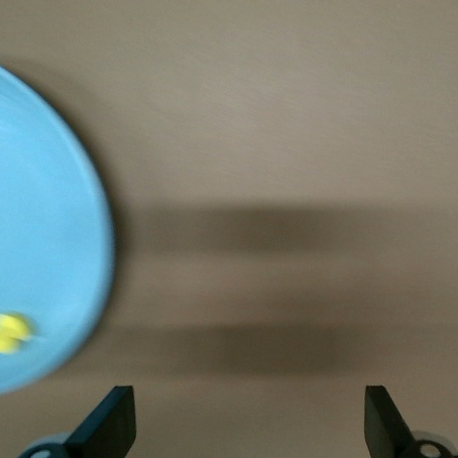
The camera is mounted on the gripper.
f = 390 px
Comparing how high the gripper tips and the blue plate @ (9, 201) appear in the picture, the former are lower.
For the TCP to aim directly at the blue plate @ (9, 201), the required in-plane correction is 14.3cm to the left and 8.3cm up.
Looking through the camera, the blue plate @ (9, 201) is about 22.3cm away.
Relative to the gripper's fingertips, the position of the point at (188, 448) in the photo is lower.
